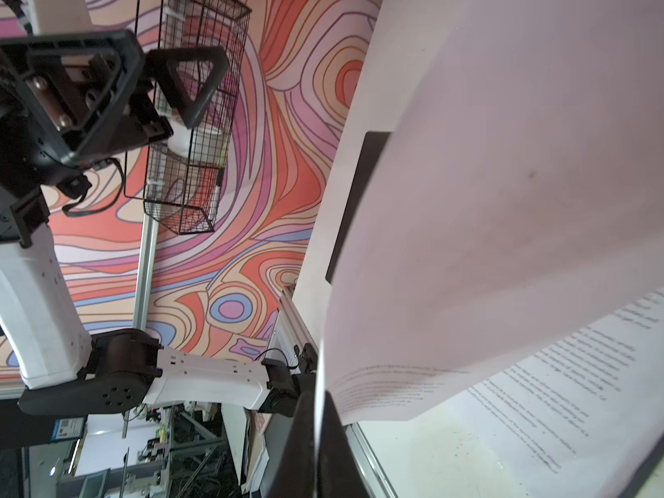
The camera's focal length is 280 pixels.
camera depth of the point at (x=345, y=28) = 62.9 cm
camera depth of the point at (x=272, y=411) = 51.0 cm
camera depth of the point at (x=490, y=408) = 31.9 cm
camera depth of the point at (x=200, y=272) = 69.9 cm
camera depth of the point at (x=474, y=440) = 33.4 cm
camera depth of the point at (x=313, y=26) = 60.0 cm
